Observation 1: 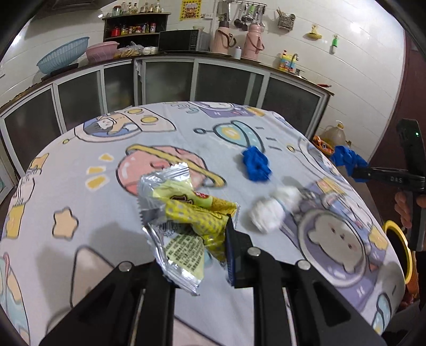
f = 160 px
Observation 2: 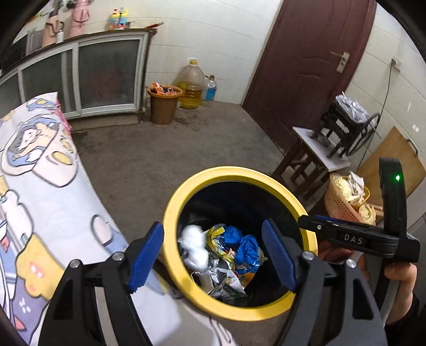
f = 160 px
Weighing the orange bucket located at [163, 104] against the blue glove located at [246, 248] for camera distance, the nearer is the blue glove.
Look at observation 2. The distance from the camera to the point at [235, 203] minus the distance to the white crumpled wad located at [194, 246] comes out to 67 mm.
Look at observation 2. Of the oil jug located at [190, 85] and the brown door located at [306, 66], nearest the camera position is the brown door.
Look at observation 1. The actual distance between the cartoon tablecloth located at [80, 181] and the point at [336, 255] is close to 442 mm.
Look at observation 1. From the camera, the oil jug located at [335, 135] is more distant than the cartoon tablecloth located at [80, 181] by 1144 mm.
